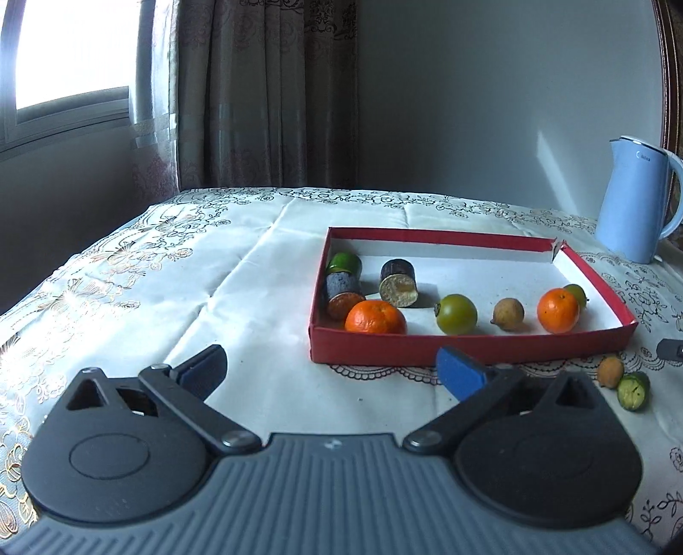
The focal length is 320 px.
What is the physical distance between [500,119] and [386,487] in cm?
122.3

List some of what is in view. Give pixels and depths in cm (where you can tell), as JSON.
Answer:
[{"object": "bench", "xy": [256, 273], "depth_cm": 33.9}, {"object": "green tomato", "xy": [455, 314], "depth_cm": 23.3}, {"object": "shallow red box", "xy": [469, 348]}, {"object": "dark stubby cylinder", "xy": [342, 290], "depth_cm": 25.2}, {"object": "small yellow fruit", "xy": [611, 372]}, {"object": "small tan fruit", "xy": [508, 314], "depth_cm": 24.1}]

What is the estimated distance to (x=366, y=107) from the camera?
1209 millimetres

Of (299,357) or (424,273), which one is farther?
(424,273)

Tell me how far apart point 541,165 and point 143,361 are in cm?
122.2

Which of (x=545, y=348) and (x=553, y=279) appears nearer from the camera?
(x=545, y=348)

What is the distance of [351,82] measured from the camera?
1167mm

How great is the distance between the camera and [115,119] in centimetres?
61.8

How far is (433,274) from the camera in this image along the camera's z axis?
0.339 m

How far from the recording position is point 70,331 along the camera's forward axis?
0.753 ft

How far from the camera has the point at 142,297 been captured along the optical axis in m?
0.288

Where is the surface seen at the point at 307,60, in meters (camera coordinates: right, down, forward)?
(-0.094, -0.780, 0.998)

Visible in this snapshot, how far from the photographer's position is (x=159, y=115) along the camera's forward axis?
2.009 ft

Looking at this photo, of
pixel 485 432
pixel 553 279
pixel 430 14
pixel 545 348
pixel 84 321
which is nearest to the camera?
pixel 485 432

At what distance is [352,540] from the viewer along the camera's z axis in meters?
0.035

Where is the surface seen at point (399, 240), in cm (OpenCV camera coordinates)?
(7.9, -3.5, 37.0)

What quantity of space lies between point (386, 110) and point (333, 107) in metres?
0.216

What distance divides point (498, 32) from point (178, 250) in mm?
1234
